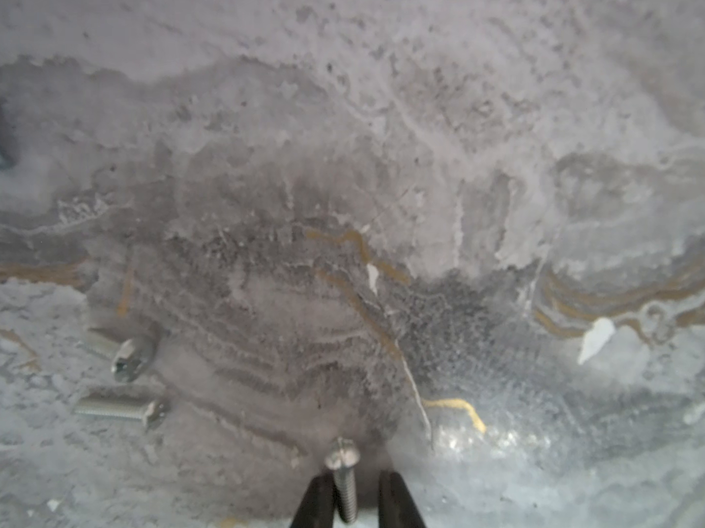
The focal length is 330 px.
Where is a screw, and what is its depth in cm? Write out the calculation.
Pixel: (342, 456)
Opposite edges: (339, 514), (343, 438)
Size in pixels = sqrt((343 - 339)**2 + (514 - 438)**2) = 76 px
True size ~ 2.2 cm
Depth = focal length * true size / size in pixels = 330 * 2.2 / 76 = 9.6 cm
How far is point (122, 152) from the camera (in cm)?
7.5
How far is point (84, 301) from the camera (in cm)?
8.2
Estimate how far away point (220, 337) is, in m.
0.085
